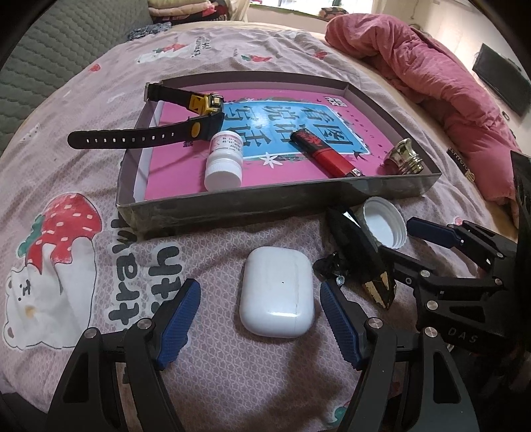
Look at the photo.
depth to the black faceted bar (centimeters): 12.6
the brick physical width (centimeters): No brick visible.
